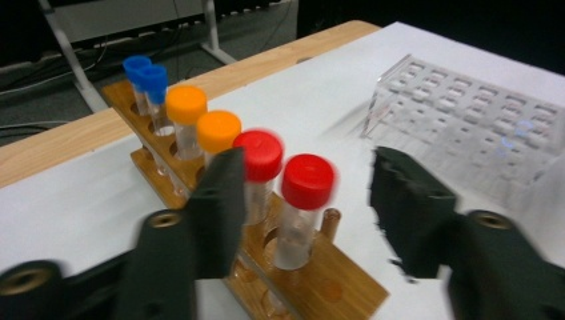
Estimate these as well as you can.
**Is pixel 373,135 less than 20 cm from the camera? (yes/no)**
no

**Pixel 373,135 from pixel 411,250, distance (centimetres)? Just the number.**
26.3

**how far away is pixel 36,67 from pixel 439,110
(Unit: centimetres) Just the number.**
210.3

